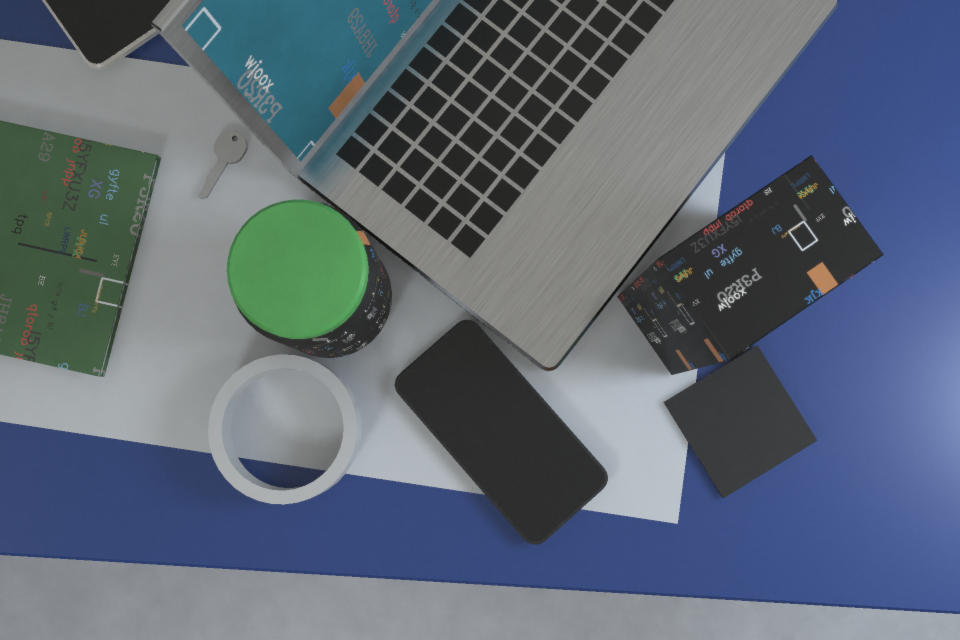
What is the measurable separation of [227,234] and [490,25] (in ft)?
0.727

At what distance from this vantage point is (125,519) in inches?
25.71

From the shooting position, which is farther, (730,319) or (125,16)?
(125,16)

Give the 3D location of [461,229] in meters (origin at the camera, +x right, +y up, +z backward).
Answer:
(-0.012, 0.058, -0.657)

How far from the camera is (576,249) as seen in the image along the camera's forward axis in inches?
25.86

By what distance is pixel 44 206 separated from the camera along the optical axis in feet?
2.175

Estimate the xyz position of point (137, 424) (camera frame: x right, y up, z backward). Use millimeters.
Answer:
(-221, -68, -658)

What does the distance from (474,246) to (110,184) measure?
24.1 cm

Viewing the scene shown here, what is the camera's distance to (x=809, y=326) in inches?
26.19

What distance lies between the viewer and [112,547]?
65.1 centimetres

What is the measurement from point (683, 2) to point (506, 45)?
0.121 metres

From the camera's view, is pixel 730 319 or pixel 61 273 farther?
pixel 61 273

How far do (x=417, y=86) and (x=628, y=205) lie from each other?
0.520ft

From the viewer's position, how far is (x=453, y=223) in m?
0.658

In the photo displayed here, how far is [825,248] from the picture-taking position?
0.510 meters

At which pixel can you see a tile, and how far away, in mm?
(740, 421), 655 mm

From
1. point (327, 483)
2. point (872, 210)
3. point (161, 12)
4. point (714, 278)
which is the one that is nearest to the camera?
point (161, 12)

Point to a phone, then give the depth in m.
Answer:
(501, 432), 0.649 m

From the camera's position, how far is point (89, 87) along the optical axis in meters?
0.681
